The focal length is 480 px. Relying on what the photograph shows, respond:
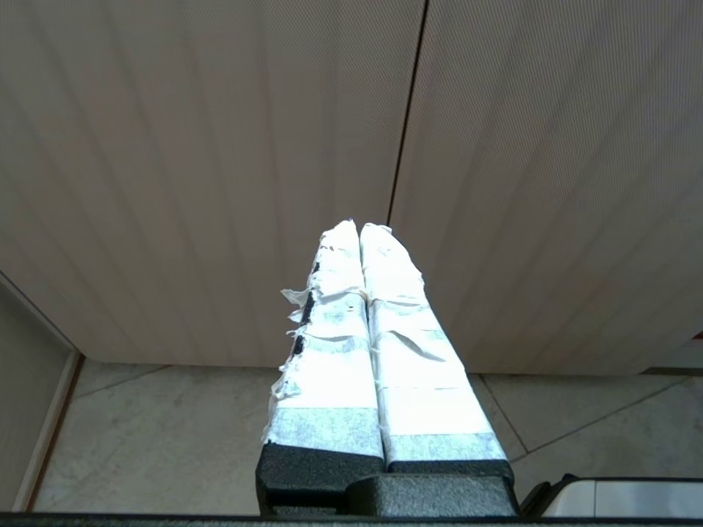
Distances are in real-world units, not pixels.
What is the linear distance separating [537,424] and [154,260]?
1.964ft

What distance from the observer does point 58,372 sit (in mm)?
678

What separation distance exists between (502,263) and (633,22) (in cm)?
24.6

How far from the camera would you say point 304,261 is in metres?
0.484

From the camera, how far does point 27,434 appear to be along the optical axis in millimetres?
605

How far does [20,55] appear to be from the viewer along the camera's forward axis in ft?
0.945

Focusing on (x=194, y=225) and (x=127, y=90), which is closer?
(x=127, y=90)

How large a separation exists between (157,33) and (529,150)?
0.271m

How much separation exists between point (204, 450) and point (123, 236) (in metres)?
0.377

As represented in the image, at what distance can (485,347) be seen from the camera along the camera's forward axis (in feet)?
2.140

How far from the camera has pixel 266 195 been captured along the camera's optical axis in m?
0.401

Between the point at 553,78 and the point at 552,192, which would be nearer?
the point at 553,78

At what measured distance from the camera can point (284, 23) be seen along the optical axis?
0.279m

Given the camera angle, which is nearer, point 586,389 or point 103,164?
point 103,164

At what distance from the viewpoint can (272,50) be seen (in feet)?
0.960

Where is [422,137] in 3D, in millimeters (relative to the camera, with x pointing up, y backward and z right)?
(92, -354, 51)

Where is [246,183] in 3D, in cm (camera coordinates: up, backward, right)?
(6.6, -38.8, -8.8)

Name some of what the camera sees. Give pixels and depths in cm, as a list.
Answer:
- floor (178, 438): 67.7 cm
